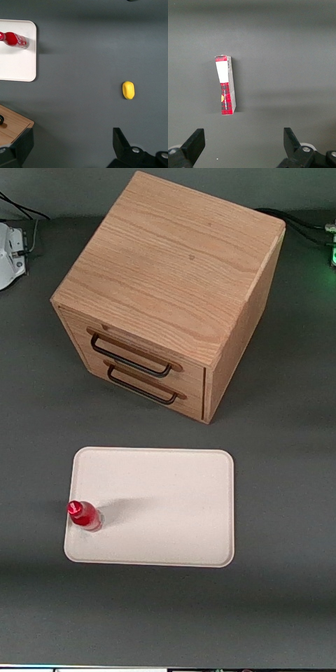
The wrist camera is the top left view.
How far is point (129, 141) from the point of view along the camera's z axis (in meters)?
0.68

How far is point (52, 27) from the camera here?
0.58 m

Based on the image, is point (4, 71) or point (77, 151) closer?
point (4, 71)

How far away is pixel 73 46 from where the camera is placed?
599 mm

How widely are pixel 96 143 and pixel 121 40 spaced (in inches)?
20.21

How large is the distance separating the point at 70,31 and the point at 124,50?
253mm

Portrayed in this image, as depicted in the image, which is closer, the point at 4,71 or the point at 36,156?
the point at 4,71

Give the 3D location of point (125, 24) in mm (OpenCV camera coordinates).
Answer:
(178, -260, 586)

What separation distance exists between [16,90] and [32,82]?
0.09 m

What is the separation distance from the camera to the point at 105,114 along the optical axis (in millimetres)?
654

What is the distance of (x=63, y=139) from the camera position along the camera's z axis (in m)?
0.68

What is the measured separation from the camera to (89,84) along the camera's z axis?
62.9 cm

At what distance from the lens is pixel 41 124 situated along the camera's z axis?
26.02 inches

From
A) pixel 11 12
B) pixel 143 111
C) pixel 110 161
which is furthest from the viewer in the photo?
pixel 110 161

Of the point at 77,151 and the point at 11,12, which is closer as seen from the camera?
the point at 11,12

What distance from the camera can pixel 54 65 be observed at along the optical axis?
0.61 meters

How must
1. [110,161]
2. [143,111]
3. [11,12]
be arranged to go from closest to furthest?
[11,12]
[143,111]
[110,161]

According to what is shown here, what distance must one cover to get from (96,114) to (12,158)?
589mm

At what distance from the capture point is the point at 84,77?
24.54 inches

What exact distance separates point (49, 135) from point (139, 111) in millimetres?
457

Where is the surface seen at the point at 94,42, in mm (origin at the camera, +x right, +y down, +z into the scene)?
(47, -185, 597)

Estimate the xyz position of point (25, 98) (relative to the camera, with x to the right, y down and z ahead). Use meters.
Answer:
(-0.282, 0.072, 0.639)

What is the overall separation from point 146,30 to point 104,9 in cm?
20.3
